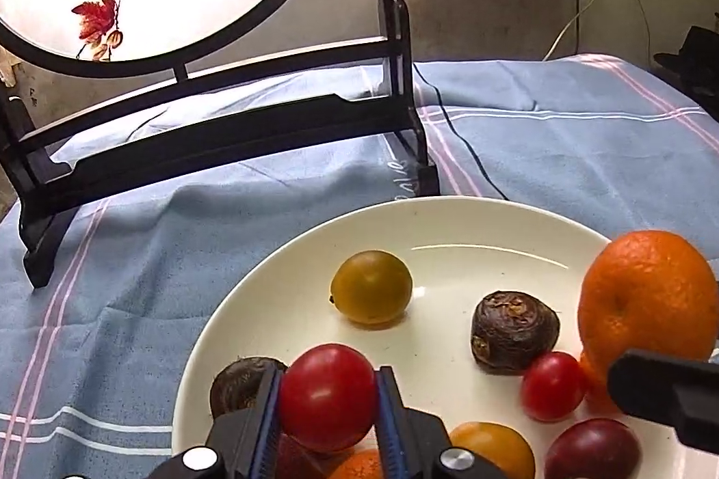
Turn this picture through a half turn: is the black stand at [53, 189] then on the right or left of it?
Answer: right
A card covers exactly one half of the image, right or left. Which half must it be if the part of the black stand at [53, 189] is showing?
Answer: right
